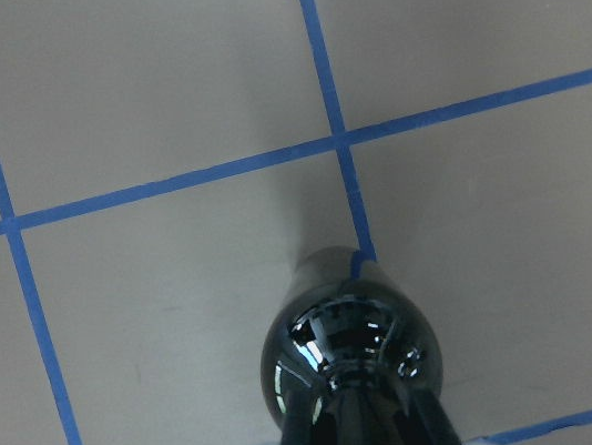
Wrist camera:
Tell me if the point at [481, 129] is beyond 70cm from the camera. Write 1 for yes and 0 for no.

0

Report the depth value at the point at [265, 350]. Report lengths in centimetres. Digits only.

21

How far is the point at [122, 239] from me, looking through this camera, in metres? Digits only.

0.37

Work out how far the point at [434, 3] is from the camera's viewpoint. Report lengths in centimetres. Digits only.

35

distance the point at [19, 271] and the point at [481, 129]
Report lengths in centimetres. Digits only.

34

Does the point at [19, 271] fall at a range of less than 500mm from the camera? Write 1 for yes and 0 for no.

1

